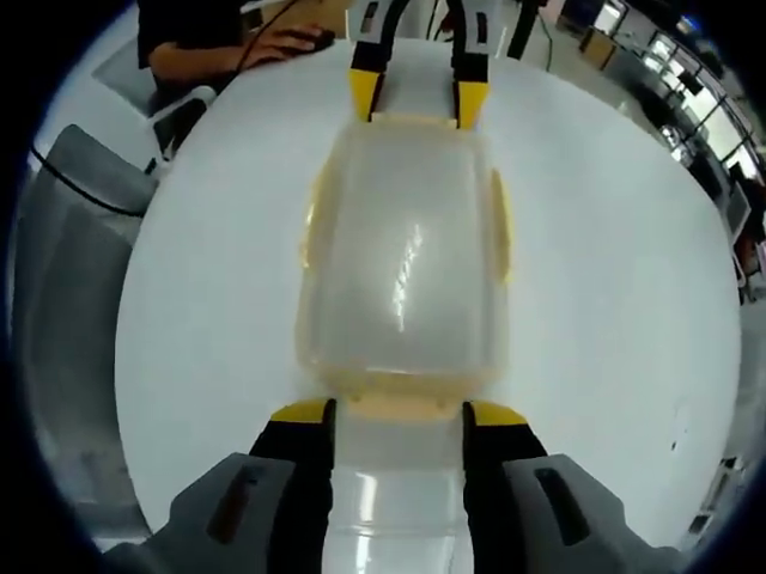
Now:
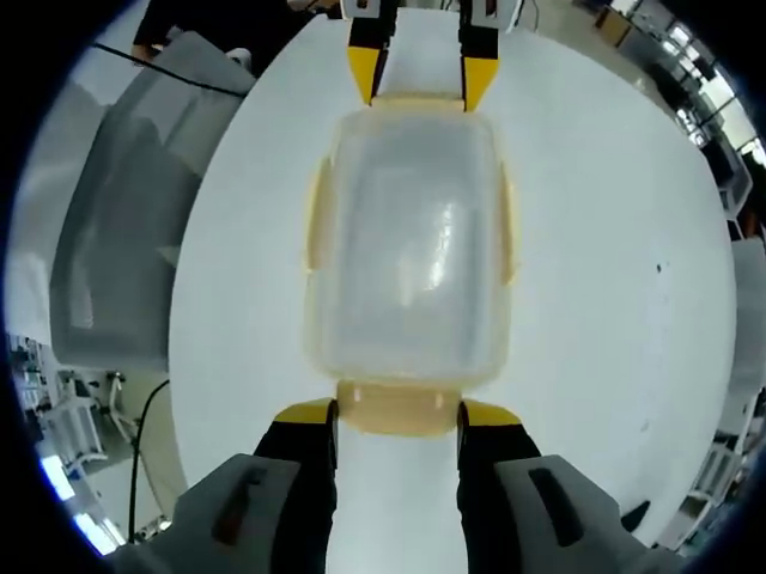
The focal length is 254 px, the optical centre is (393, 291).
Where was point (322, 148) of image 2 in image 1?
[221, 404]
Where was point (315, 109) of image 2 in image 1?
[202, 299]
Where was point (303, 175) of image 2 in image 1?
[210, 441]
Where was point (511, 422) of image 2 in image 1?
on the gripper
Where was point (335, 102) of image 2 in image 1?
[229, 287]
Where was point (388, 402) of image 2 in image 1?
moved
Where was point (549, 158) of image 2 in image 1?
[592, 386]
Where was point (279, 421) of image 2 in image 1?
on the gripper
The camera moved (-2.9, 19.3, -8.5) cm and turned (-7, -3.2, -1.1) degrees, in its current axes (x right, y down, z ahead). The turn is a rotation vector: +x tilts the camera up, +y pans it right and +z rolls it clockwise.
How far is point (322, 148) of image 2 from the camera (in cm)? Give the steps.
In image 1: (221, 404)
Lens distortion: too large to triangulate
Depth by eye ≈ 21.6 cm
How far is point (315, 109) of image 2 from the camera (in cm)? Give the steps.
In image 1: (202, 299)
Lens distortion: too large to triangulate
Depth by eye ≈ 22.4 cm
